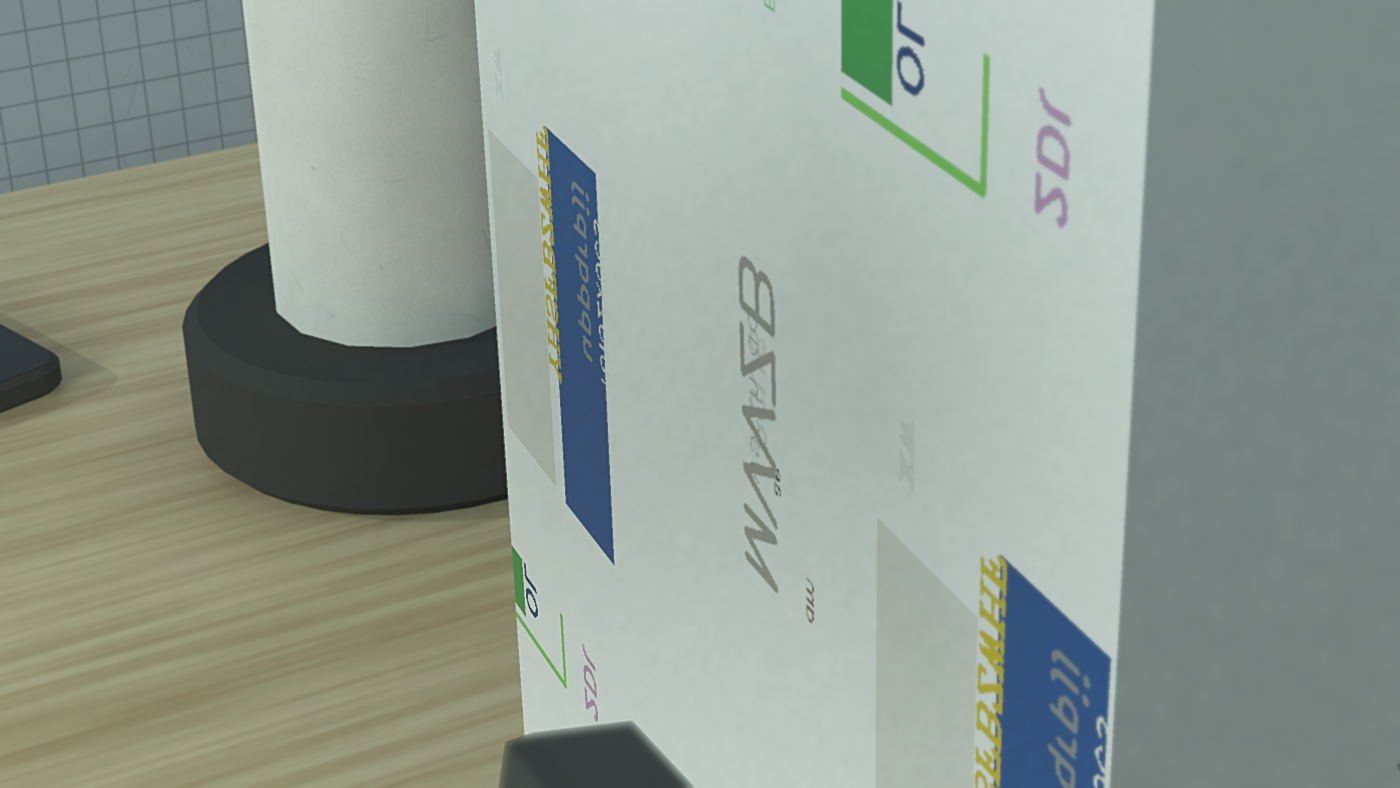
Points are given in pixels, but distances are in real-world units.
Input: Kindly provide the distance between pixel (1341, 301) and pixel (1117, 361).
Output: 0.9 in
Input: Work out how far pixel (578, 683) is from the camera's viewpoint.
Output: 16.0 in
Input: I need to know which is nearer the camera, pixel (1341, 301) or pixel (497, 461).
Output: pixel (1341, 301)
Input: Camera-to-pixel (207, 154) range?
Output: 32.2 in
